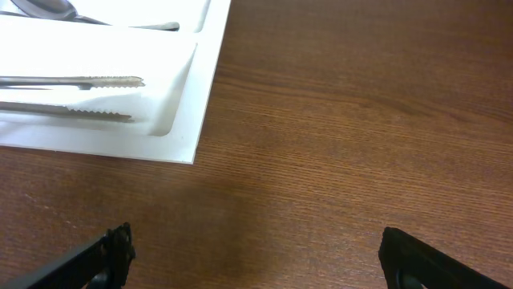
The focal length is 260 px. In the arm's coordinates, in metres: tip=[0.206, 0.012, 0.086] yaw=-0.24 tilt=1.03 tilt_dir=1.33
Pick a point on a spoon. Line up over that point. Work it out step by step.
Spoon: pixel (62, 14)
Spot straight below the gripper: (253, 276)
Error right in the picture ≈ -0.209 m
Error up in the picture ≈ 0.244 m
Picture right, in the arm's axes = (cos(yaw), sin(yaw)) = (cos(-0.24), sin(-0.24)) = (0.971, -0.238)
Picture up, in the arm's axes = (-sin(yaw), cos(yaw)) = (0.238, 0.971)
Move = error right · picture right + error up · picture up = -0.209 · (0.971, -0.238) + 0.244 · (0.238, 0.971) = (-0.145, 0.287) m
Goal = tip + move = (0.206, 0.012) + (-0.145, 0.287) = (0.061, 0.299) m
Length of the move = √((-0.145)² + 0.287²) = 0.322 m
Lined up before the move (within 0.02 m)? 0.322 ≥ 0.02, so no
